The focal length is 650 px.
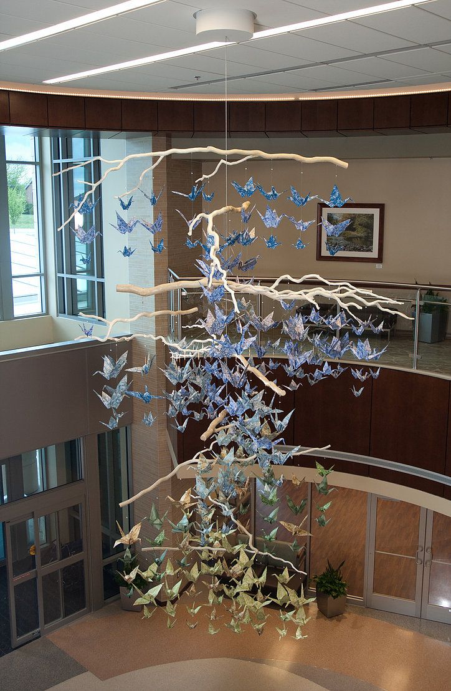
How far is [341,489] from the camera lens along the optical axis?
1021 cm

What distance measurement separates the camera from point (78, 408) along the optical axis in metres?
8.87

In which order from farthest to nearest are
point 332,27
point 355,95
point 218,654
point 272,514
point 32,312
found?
point 32,312, point 218,654, point 355,95, point 332,27, point 272,514

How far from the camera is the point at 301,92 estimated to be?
7.00 metres

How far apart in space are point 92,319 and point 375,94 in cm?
563

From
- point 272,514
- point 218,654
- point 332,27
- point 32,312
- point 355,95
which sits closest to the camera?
point 272,514

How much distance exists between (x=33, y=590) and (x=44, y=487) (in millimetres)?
1398

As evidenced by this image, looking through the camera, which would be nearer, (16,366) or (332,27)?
(332,27)

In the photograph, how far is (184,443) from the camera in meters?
9.17

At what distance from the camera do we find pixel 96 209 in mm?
10344

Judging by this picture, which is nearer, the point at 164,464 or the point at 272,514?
the point at 272,514

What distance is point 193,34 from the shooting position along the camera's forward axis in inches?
183

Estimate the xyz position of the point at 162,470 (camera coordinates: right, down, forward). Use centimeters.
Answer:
(-90, 180, 944)

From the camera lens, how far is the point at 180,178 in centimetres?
1034

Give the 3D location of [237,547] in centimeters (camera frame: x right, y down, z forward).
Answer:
(6, 100, 325)

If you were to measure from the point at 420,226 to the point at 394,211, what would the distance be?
49cm

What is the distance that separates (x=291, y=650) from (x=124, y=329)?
5.02 meters

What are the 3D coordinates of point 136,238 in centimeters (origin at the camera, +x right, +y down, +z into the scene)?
(-124, -149, 909)

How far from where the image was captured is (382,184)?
34.6ft

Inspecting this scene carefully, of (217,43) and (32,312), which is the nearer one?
(217,43)

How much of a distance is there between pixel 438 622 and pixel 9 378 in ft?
23.1

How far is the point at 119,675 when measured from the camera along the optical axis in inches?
319

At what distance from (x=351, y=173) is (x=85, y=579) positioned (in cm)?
756
